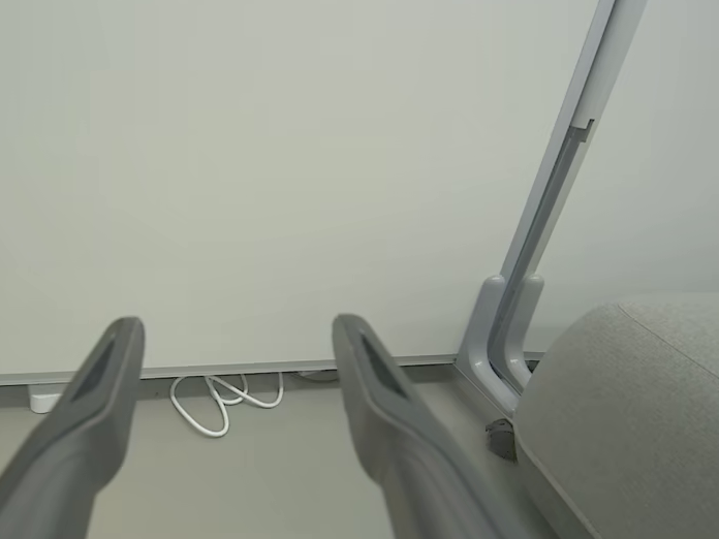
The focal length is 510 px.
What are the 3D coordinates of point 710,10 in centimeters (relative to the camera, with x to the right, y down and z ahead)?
(49.0, -36.6, 82.0)

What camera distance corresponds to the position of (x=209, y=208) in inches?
26.21

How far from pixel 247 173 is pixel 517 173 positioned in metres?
0.418

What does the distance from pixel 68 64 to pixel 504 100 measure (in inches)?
22.74

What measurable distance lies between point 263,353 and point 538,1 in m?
0.625

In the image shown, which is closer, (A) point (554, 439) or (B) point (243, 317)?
(A) point (554, 439)

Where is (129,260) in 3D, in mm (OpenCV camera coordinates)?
(-314, -14, 654)

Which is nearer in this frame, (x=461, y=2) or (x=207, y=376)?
(x=461, y=2)

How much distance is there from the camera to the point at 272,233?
0.720 meters

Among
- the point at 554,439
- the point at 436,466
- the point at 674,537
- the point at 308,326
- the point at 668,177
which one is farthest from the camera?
the point at 668,177

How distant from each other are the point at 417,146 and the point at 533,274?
0.347 m

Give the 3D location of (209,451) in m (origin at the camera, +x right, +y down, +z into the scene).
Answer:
(-0.223, 0.276, 0.723)

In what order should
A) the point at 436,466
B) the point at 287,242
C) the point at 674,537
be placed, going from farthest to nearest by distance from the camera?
the point at 287,242 > the point at 674,537 > the point at 436,466

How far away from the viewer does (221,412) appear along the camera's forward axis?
801 millimetres

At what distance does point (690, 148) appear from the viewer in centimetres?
93.1

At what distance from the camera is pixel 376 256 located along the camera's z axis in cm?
80.9

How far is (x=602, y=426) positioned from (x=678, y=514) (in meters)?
0.112

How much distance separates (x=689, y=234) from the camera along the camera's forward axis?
1.030 metres

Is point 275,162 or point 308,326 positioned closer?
point 275,162

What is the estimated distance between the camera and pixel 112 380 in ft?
0.259

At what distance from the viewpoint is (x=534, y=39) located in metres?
0.746

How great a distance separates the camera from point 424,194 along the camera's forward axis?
2.591 ft

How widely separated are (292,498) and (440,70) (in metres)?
0.615
